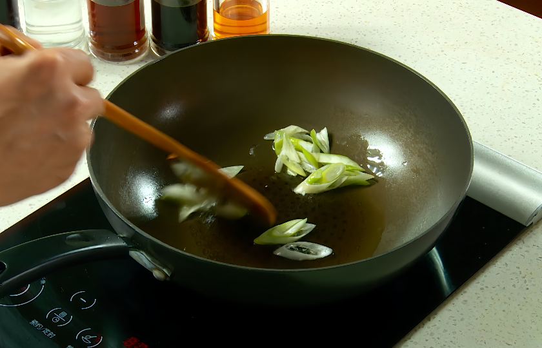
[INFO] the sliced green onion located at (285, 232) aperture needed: 1.7 centimeters.
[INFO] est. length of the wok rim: 28.4 centimeters.
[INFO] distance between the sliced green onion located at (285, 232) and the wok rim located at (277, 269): 16.4 centimeters.
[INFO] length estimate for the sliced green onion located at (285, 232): 5.5 centimeters.
